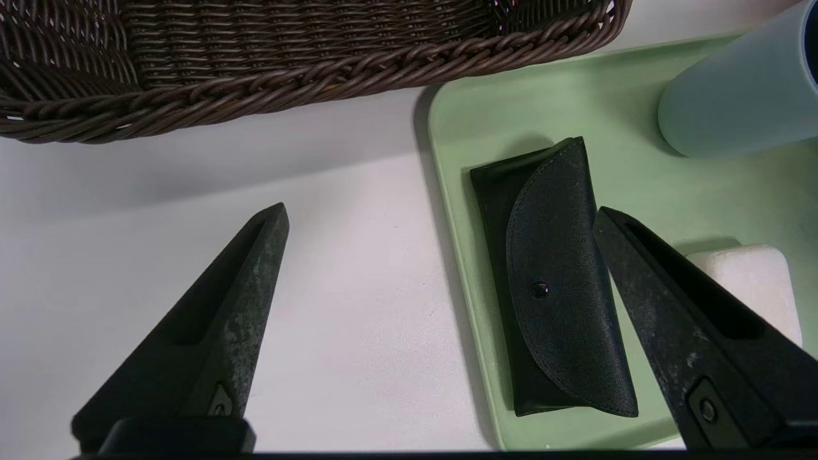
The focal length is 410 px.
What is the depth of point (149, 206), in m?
0.254
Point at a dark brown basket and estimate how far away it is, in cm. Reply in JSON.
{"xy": [256, 76], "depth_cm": 16.9}
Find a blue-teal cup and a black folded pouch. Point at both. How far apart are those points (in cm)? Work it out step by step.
Blue-teal cup: at (734, 96), depth ~ 23.4 cm
Black folded pouch: at (556, 282), depth ~ 24.7 cm
Difference in the image plane ~ 14.6 cm
Depth difference = 24.7 - 23.4 = 1.3 cm
Total distance = sqrt(difference in the image plane**2 + depth difference**2) = sqrt(14.6**2 + 1.3**2) = 14.7 cm
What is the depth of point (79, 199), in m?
0.249
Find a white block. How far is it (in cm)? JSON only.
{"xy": [747, 282], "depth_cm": 27.0}
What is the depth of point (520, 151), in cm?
28.6
